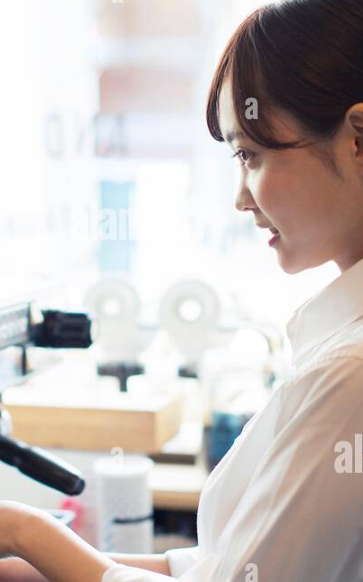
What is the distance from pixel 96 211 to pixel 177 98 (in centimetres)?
35

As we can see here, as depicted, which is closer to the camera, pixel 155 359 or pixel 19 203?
pixel 155 359

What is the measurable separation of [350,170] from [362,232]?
0.22ft

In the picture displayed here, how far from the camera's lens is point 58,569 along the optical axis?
982 mm

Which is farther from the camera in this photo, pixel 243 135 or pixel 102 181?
pixel 102 181

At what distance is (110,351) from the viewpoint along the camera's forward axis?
228 cm

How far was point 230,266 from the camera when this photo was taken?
277cm

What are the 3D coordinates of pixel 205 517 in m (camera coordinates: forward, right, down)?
(1.04, 0.02, 0.21)

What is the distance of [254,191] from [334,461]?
0.25 metres

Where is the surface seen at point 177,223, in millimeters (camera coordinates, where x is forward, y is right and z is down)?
(2786, -9, -171)

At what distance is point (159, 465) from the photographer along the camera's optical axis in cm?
207

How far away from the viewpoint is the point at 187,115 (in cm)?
277

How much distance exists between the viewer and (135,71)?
2813 millimetres

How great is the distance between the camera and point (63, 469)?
1297 mm

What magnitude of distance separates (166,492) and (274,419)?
40.0 inches

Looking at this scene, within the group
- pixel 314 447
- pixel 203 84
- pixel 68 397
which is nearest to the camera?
pixel 314 447

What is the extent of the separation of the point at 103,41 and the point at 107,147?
278 mm

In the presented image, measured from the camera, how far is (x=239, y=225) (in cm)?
273

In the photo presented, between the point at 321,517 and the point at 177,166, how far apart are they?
199cm

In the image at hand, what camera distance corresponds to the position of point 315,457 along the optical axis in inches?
33.8

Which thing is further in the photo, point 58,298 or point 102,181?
point 102,181

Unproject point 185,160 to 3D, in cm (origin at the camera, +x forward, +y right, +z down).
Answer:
(277, 1, -33)

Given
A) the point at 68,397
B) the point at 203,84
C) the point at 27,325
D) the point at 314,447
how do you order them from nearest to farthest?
the point at 314,447
the point at 27,325
the point at 68,397
the point at 203,84
